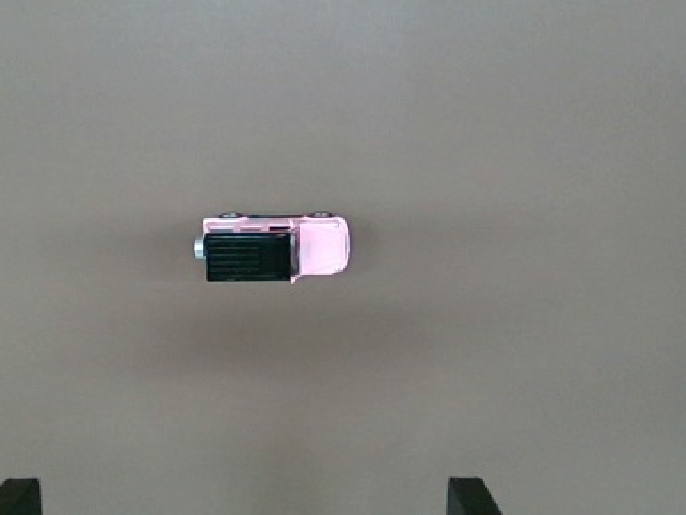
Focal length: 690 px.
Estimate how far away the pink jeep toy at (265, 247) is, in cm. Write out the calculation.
True span ≈ 13.1 cm
Endpoints: (194, 248), (349, 246)
Span in the image = sqrt((349 - 194)^2 + (248 - 246)^2) = 155 px
Distance from the camera = focal length * true span / span in the image = 690 * 13.1 / 155 = 58.3 cm
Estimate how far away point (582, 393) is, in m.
0.650
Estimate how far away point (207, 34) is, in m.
0.573
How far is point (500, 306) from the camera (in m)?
0.630
